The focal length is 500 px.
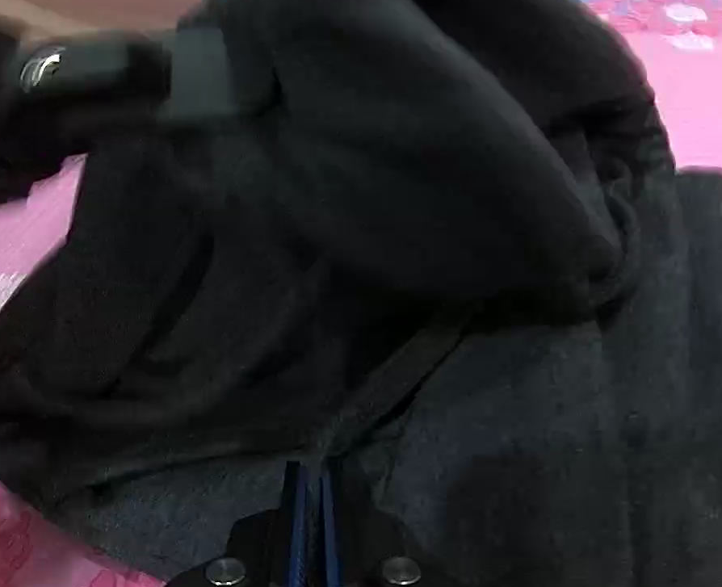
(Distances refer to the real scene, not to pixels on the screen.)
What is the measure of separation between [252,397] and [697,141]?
0.221 m

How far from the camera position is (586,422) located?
0.356 feet

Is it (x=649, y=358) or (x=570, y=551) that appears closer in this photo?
(x=570, y=551)

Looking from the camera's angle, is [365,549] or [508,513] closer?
[365,549]

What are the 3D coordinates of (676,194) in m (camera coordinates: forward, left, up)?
(0.141, -0.107, 0.036)

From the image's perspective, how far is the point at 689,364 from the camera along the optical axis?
10.9 centimetres

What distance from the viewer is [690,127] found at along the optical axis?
7.61 inches

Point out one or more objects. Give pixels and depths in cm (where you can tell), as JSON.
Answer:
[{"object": "dark hump", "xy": [358, 145]}, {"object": "pants", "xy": [560, 468], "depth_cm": 10.3}]

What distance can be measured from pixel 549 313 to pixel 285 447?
83 mm

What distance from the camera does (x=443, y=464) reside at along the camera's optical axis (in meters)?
0.114

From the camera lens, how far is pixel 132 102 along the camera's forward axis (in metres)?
0.066

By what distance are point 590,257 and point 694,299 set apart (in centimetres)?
4.1

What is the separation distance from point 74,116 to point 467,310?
0.349ft

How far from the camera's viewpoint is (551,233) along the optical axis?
0.347ft

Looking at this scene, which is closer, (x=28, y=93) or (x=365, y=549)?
(x=28, y=93)

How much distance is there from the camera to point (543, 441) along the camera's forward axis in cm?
10.9

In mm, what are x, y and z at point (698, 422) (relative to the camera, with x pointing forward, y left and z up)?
(100, -85, -29)

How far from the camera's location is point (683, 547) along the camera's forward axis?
0.083 metres
